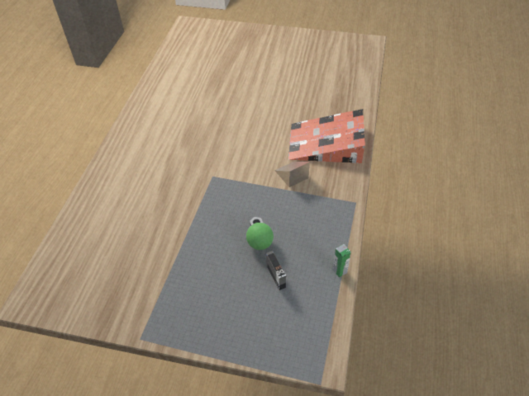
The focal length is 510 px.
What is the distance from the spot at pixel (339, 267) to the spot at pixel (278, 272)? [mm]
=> approximately 122 mm
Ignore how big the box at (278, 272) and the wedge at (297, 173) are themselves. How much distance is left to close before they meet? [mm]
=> approximately 211 mm
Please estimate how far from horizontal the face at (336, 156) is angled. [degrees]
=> approximately 90°
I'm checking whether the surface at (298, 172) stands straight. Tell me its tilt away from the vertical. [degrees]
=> approximately 1°
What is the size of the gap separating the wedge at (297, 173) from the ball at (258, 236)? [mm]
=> approximately 143 mm
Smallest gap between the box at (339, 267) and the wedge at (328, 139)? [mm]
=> approximately 293 mm
